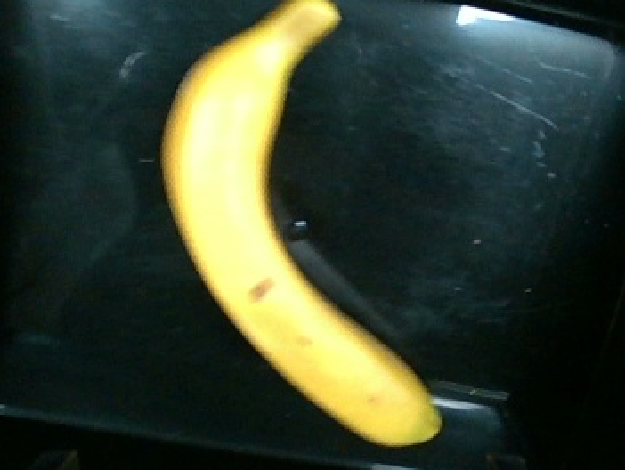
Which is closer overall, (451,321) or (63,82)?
(63,82)

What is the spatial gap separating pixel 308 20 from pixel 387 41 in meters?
0.043

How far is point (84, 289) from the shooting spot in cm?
30.6

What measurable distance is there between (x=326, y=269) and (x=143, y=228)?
0.081 meters

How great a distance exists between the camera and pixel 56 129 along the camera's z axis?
0.943 feet

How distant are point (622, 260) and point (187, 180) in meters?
0.194

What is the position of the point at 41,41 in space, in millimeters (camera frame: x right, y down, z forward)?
(-109, -78, 278)

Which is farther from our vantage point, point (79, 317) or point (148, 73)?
point (79, 317)

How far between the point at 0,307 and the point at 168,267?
7.7cm

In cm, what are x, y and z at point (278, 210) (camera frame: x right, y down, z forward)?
(-1.4, -1.0, 29.6)

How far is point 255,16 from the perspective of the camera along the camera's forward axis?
0.906 ft

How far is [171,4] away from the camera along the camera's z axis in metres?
0.275

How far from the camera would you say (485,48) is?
0.281 metres

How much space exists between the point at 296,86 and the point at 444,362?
14.1 cm

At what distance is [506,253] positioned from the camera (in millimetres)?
304

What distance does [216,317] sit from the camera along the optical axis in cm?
31.0

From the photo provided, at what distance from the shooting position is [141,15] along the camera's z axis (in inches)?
10.88

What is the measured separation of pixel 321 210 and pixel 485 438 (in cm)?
13.7

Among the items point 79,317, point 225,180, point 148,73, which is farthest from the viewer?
point 79,317

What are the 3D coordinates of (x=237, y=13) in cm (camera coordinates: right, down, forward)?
(-3.0, -8.9, 27.6)

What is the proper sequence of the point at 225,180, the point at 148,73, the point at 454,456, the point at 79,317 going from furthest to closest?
the point at 454,456
the point at 79,317
the point at 148,73
the point at 225,180

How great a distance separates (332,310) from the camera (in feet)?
0.898
